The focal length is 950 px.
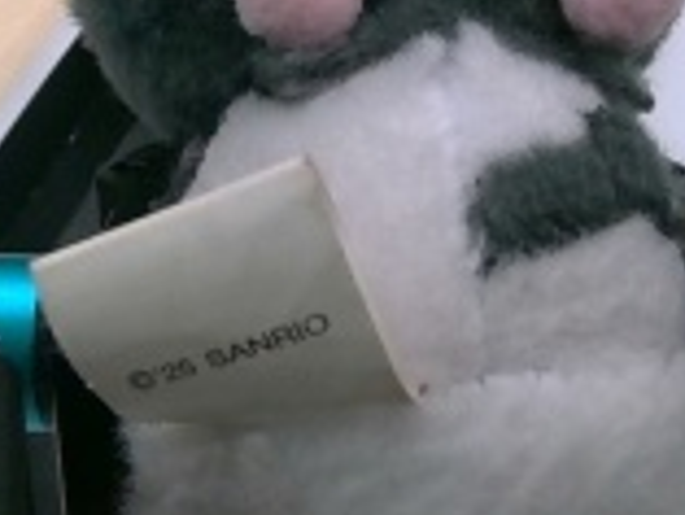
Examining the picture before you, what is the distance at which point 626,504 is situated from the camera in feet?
0.20

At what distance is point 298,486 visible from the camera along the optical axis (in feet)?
0.19

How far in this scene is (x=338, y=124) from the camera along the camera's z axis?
2.50 inches

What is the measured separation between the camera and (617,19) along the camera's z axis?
64 millimetres

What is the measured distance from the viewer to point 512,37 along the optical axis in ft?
0.22

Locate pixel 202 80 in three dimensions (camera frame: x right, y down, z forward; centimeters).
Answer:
(-1.1, -1.4, 7.3)

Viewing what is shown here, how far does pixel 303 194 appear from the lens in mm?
53

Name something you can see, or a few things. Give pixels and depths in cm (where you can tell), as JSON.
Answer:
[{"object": "fuzzy grey-and-white plush toy", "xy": [399, 189], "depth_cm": 6.0}, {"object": "curled white fabric tag", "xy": [233, 294]}]

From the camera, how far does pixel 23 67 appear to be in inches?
14.90

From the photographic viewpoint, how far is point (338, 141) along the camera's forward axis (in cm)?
6.3

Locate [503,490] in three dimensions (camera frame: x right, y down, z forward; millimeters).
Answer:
(9, 13, 57)
